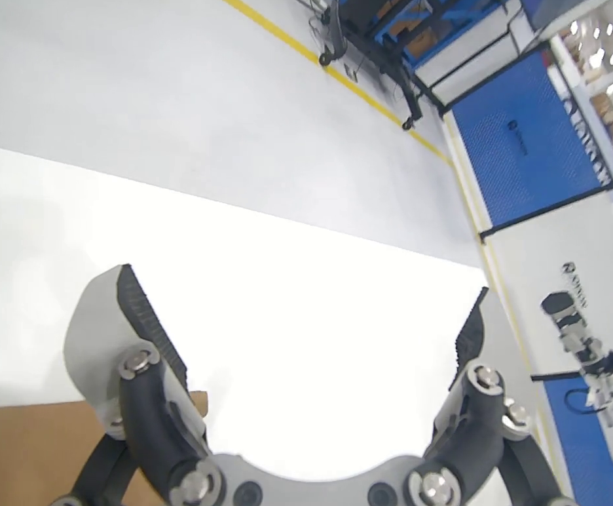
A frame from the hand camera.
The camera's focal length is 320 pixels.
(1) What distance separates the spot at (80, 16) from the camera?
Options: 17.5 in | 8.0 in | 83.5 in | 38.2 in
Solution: 38.2 in
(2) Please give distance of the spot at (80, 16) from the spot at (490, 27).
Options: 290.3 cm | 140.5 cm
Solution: 290.3 cm
